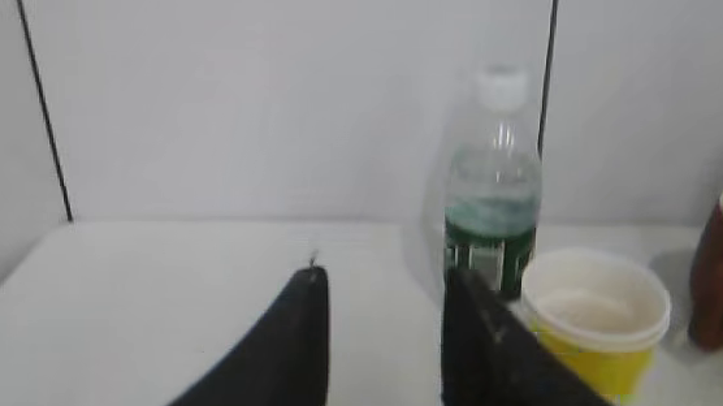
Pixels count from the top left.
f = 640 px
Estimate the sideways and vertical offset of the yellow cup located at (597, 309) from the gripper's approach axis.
0.121 m to the right; 0.136 m down

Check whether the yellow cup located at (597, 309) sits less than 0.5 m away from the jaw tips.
yep

